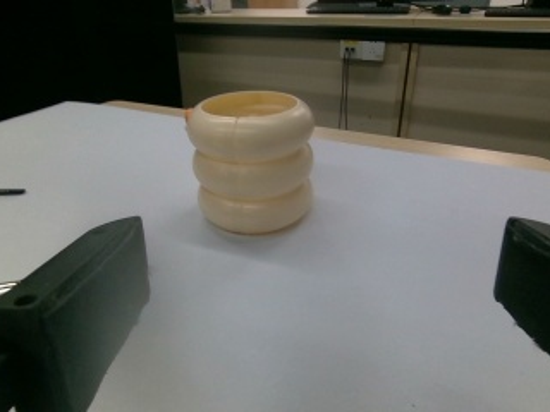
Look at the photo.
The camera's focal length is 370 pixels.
Give me the difference in range between the spot at pixel (542, 218) and the spot at pixel (315, 380), the first being farther.
[a] 0.027 m [b] 0.044 m [c] 0.073 m [d] 0.121 m
[d] 0.121 m
Estimate the camera's range to the spot at pixel (325, 306).
[a] 0.340 m [b] 0.242 m [c] 0.172 m
[b] 0.242 m
Does the spot at pixel (317, 253) lie beyond 0.7 m of the camera?
[a] No [b] Yes
[a] No
I need the actual distance from the spot at pixel (315, 380) to the spot at pixel (274, 318), not the on-screen one.
[a] 0.049 m [b] 0.029 m [c] 0.085 m
[a] 0.049 m
If I drew a straight line from the spot at pixel (317, 253) to the spot at pixel (133, 234), how long would it be?
[a] 0.218 m [b] 0.358 m
[a] 0.218 m
Would the spot at pixel (133, 234) be more than 0.18 m from the camera in this shot?
[a] Yes [b] No
[b] No
Which one is closer up, the spot at pixel (274, 318) or the spot at pixel (263, 160)?
[a] the spot at pixel (274, 318) [b] the spot at pixel (263, 160)
[a] the spot at pixel (274, 318)
